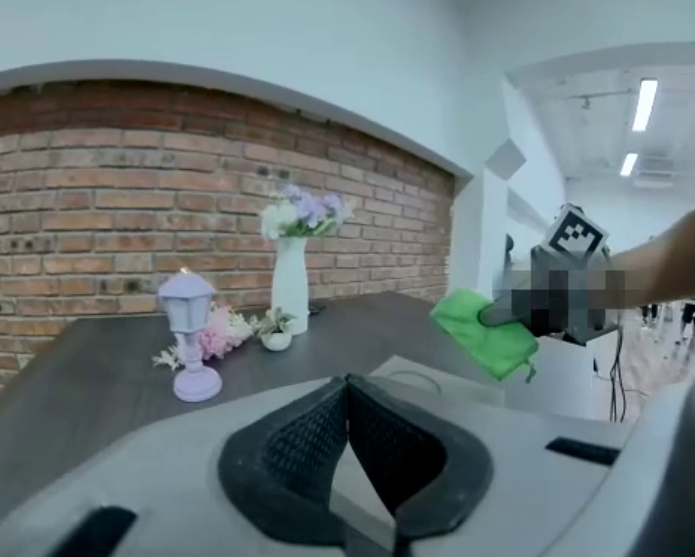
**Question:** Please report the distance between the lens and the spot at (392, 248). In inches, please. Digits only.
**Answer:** 40.3

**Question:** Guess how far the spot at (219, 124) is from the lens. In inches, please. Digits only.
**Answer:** 21.0

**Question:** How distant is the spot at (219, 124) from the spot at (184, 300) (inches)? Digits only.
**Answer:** 23.5

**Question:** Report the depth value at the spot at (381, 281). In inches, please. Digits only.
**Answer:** 39.9

